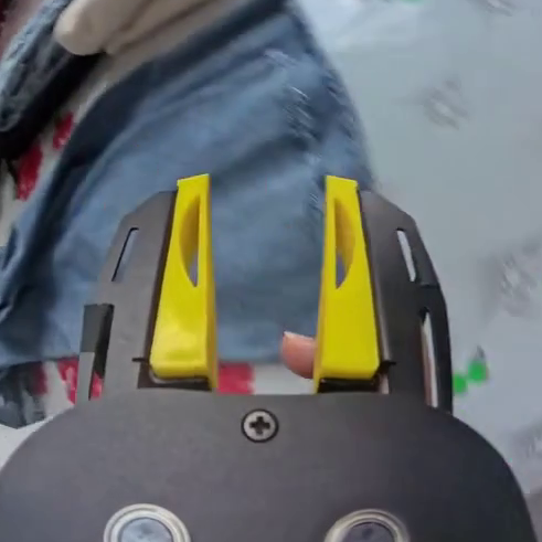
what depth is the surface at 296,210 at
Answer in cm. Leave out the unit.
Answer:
24.4
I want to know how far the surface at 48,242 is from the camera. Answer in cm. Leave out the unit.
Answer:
40.1
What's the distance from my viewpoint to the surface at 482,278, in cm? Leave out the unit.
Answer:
19.3
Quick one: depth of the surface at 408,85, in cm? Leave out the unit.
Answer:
20.2
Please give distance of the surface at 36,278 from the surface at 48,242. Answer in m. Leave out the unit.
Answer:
0.074
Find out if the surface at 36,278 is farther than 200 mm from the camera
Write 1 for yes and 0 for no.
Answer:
1
